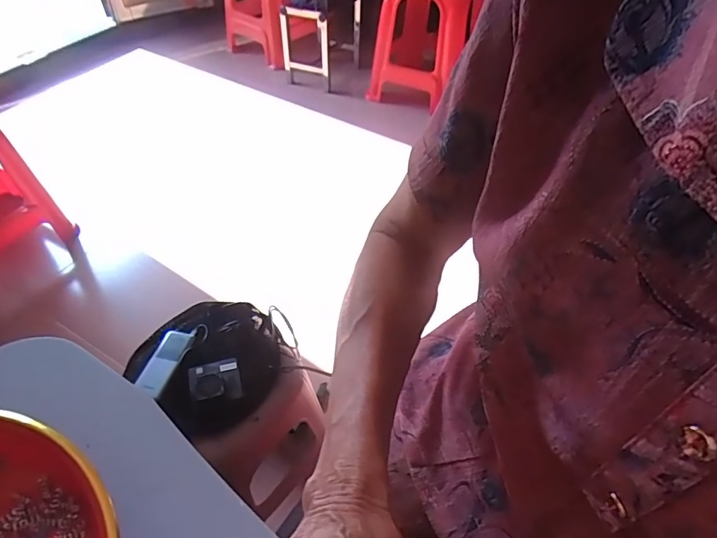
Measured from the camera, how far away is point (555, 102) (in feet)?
0.747

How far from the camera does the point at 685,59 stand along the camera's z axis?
0.547 ft

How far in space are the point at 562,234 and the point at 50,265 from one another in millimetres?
1624

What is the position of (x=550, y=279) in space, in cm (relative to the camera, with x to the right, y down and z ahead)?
(9.2, 0.6, 23.5)

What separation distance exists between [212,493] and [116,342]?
58.58 inches

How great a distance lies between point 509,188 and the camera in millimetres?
254

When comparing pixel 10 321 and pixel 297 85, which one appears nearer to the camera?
pixel 10 321

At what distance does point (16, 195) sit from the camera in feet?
5.686

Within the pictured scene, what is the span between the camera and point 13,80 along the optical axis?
2185 mm

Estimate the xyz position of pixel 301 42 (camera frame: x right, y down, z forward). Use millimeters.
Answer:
(-271, -1031, 2260)

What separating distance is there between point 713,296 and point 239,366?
2.121ft

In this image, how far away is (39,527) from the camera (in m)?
0.225

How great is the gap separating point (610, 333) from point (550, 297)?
3.2 centimetres

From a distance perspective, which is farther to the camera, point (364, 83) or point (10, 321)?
point (364, 83)

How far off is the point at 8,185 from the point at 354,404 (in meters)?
1.967

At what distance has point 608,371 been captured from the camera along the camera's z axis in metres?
0.221

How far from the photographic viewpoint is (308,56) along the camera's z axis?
232.7 cm

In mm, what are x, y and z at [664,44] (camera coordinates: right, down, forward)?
(104, -76, 176)

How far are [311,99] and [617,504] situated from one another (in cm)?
222.2

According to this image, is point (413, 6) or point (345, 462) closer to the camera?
point (345, 462)

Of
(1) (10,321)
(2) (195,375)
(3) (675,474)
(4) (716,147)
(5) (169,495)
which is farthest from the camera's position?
(1) (10,321)

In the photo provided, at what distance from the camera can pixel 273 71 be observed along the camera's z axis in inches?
93.06

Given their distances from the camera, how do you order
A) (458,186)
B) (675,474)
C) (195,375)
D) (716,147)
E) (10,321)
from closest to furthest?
(716,147) < (675,474) < (458,186) < (195,375) < (10,321)
